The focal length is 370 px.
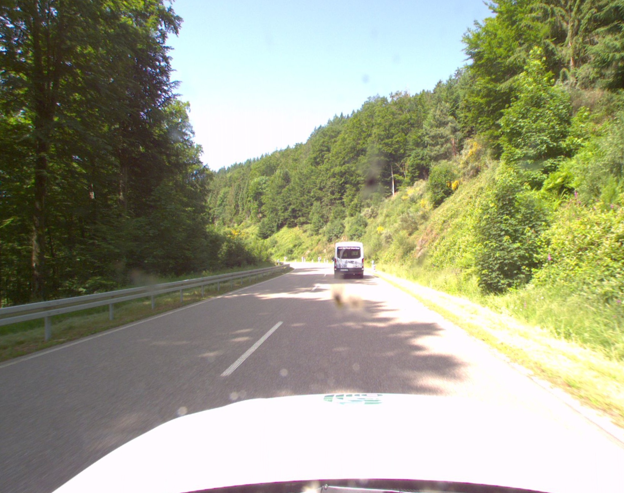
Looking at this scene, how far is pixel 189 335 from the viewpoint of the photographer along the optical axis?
767 cm

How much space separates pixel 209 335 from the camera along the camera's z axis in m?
7.57

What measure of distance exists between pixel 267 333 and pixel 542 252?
29.5 feet

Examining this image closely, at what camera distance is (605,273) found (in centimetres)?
832

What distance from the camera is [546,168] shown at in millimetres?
17090

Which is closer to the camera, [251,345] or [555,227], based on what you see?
[251,345]

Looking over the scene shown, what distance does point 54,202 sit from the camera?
106ft

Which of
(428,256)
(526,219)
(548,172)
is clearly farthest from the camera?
(428,256)

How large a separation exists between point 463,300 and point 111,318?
10.4 metres

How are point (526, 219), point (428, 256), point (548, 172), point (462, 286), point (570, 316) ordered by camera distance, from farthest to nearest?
point (428, 256), point (548, 172), point (462, 286), point (526, 219), point (570, 316)

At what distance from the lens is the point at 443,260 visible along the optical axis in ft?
72.5

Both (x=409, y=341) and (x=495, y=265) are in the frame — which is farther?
(x=495, y=265)

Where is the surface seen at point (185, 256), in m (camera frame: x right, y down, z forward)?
(-8.53, 0.70, 26.35)

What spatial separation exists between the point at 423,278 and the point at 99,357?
62.2 feet

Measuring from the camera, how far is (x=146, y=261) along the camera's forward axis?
78.5ft

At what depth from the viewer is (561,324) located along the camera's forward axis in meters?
7.15

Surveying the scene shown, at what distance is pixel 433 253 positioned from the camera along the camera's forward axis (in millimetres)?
26549

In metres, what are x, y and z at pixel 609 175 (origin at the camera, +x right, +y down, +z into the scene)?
(9.92, -2.34, 11.39)

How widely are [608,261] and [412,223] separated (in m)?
29.7

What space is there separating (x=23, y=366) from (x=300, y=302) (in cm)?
755

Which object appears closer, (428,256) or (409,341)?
(409,341)

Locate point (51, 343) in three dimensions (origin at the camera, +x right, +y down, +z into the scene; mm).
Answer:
(-4833, 1811, 7420)

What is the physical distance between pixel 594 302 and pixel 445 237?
60.3 ft
